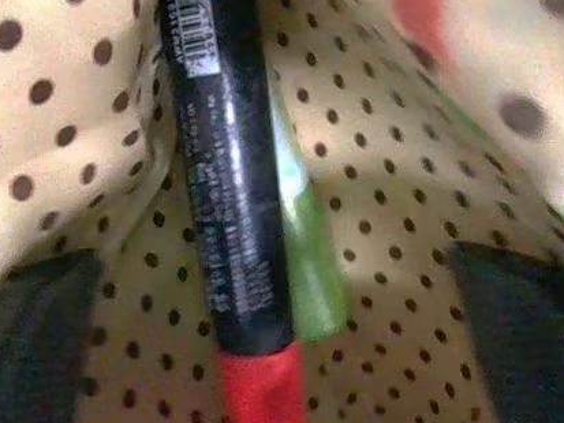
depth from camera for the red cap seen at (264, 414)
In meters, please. 0.123 meters
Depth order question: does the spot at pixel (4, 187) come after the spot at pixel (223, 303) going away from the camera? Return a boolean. false
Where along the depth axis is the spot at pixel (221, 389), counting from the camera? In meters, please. 0.127 meters
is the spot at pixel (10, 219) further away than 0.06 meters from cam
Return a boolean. true
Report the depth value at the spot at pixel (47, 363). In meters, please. 0.071 meters
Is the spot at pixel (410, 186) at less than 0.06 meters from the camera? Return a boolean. false
